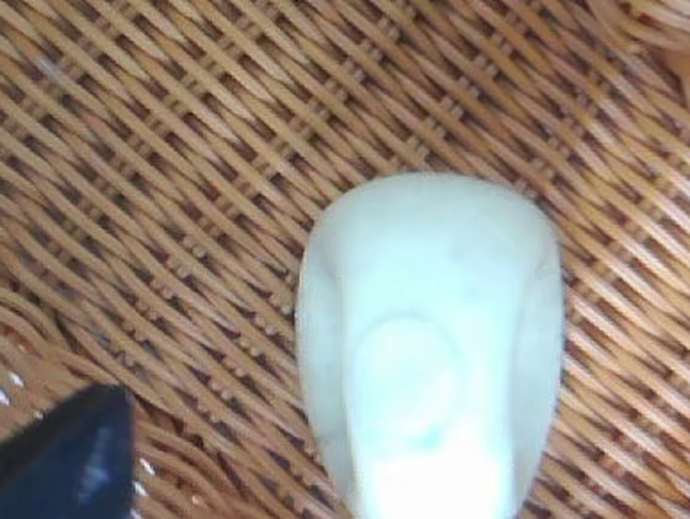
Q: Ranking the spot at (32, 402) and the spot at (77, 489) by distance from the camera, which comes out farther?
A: the spot at (32, 402)
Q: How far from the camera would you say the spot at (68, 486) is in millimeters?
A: ~105 millimetres
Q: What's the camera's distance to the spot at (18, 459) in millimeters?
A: ~100 millimetres
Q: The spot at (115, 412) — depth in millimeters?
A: ~117 millimetres
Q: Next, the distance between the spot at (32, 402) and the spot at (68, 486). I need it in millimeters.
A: ~87 millimetres
